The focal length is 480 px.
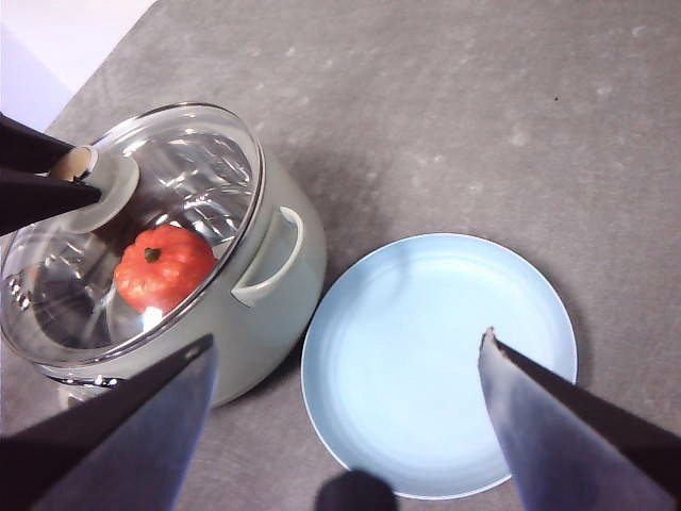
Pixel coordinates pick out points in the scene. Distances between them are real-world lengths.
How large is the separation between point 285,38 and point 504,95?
0.36m

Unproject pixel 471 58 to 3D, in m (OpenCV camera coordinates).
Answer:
(0.135, -0.216, 0.531)

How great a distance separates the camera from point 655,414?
0.987 feet

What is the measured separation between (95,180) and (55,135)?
22.74 inches

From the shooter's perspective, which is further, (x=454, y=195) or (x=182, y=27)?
(x=182, y=27)

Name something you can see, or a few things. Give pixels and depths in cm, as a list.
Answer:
- orange-red pumpkin (163, 266): 37.5 cm
- plate (426, 362): 36.8 cm

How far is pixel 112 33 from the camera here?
0.90 metres

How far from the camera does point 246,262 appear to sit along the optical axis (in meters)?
0.32

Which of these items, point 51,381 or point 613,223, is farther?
point 51,381

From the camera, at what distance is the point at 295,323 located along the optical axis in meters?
0.38

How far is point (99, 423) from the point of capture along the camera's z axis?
6.8cm

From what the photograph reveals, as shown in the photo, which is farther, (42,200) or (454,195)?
(454,195)

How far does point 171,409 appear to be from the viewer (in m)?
0.08

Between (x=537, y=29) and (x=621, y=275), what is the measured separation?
30.6cm

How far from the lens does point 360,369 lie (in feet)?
1.25

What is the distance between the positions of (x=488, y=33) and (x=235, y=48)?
38.3 centimetres

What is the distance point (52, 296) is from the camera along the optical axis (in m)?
0.39

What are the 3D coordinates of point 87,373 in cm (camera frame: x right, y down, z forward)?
(-17.1, 7.8, 31.6)
